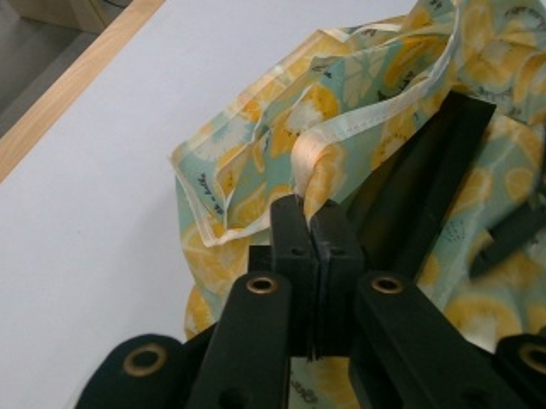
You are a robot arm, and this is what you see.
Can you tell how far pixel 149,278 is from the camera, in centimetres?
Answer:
Close to 27.3 centimetres.
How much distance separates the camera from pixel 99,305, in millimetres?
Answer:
Looks like 270 millimetres.
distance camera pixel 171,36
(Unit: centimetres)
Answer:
41.3 centimetres, roughly.
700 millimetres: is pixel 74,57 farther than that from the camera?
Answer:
yes
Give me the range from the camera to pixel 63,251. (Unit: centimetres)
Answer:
I'd estimate 29.8 centimetres.
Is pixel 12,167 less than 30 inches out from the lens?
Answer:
yes
